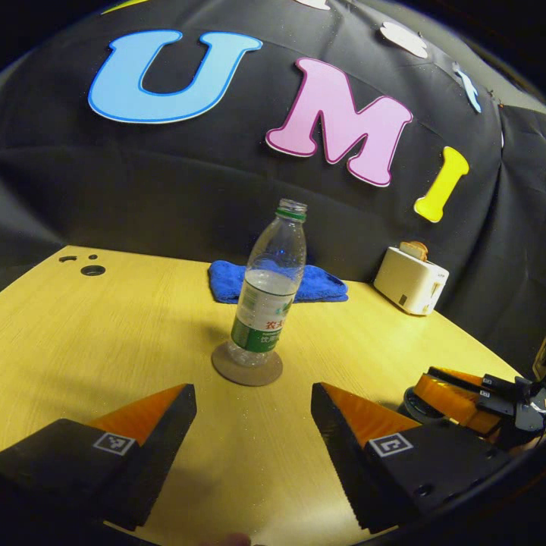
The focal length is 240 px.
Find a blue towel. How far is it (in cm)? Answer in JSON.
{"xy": [321, 289], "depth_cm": 58.2}
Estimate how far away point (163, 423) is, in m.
0.092
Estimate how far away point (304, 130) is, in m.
0.441
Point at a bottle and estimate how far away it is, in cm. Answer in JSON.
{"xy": [277, 260], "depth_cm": 24.0}
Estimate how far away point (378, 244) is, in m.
0.660
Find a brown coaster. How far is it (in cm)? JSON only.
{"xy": [253, 376], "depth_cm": 29.1}
